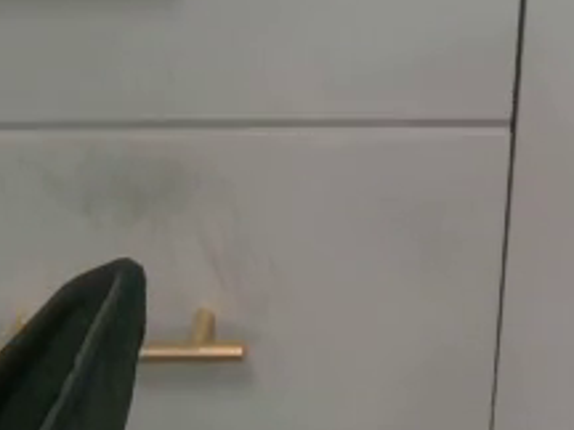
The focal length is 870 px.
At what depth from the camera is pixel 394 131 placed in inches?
14.54

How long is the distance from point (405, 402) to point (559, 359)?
0.089 meters

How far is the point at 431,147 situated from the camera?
1.217ft

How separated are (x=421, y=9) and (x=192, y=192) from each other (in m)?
0.132

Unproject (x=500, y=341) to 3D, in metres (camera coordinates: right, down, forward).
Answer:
(0.110, 0.066, 0.438)

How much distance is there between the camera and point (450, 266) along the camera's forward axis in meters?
0.410

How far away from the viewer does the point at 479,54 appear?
34.2 centimetres

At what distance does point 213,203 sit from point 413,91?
0.347 feet

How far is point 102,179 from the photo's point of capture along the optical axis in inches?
15.89

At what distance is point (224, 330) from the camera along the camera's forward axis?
454mm

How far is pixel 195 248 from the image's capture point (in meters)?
0.423

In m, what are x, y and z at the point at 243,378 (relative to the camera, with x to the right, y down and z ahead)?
(-0.023, 0.090, 0.477)

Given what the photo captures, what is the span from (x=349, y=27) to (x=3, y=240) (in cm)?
19.9

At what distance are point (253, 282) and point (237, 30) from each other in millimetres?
131

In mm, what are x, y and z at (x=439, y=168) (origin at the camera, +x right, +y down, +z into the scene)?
(66, -20, 377)

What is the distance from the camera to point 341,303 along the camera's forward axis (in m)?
0.433

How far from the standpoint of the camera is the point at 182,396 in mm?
492

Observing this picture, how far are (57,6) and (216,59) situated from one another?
0.202 ft
